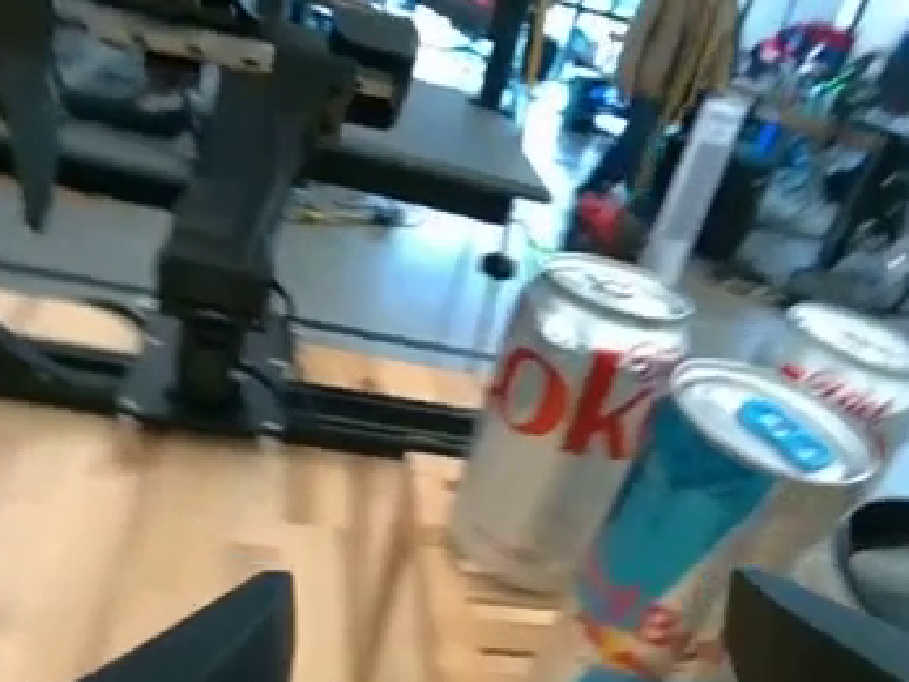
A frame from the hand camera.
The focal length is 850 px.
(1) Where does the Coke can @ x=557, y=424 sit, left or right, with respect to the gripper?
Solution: right
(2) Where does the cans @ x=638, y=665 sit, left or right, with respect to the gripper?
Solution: right
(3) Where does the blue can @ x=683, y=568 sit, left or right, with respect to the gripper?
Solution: right
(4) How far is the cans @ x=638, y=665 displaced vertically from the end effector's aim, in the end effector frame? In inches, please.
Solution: 3.0 inches down
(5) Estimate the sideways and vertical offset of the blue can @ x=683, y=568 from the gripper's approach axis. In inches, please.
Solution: 1.9 inches right, then 1.7 inches down
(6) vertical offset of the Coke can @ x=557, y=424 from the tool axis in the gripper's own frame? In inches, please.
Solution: 1.5 inches down
